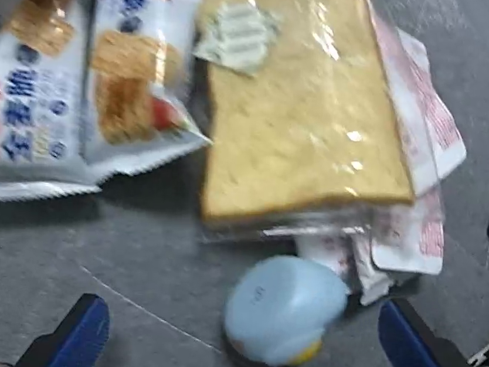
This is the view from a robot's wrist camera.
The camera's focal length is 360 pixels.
### Teleop here, how wide is the light blue toy at pixel (282,305) so I can set the jaws?
39 mm

### depth of the bagged bread slice at pixel (305,135)
143 mm

### Say the depth of the light blue toy at pixel (282,305).
124 mm

